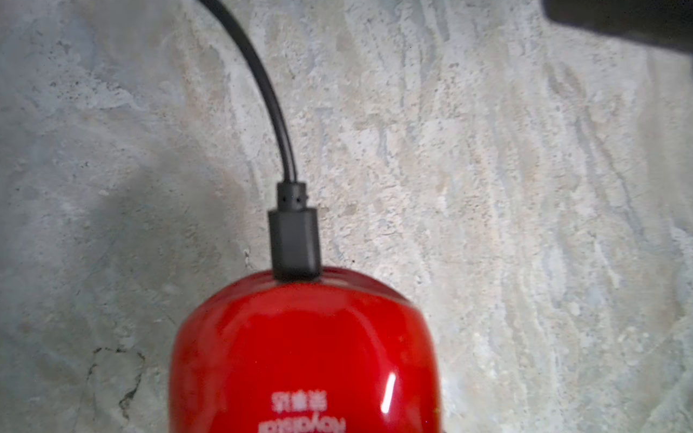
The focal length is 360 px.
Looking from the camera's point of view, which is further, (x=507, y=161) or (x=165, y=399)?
(x=507, y=161)

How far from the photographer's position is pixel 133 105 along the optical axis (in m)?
0.14

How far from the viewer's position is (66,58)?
0.450ft

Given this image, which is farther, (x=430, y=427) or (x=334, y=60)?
(x=334, y=60)

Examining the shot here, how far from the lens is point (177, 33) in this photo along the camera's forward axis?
151mm

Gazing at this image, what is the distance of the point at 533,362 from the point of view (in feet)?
0.59

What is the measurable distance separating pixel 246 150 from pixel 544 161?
15.1cm

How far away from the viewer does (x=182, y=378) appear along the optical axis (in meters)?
0.07

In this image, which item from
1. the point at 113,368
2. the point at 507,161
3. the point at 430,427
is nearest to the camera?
the point at 430,427

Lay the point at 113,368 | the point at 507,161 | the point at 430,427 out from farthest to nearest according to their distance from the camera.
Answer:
the point at 507,161, the point at 113,368, the point at 430,427

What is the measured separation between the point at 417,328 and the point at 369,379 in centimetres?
1.6

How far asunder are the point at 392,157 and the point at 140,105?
0.11 metres

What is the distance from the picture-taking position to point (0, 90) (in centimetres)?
12.9

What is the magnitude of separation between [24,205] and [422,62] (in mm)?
180

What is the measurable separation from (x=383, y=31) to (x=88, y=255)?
15.9cm

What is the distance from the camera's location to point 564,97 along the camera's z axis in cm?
20.8

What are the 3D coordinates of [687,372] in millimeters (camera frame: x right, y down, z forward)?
(178, 78, 206)

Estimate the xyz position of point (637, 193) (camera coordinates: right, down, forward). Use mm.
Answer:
(156, -11, 214)

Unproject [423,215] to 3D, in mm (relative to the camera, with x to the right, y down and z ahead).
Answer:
(35, 0, 175)

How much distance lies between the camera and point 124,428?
0.13 m

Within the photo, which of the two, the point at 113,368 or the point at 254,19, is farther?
the point at 254,19

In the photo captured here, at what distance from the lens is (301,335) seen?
0.214ft
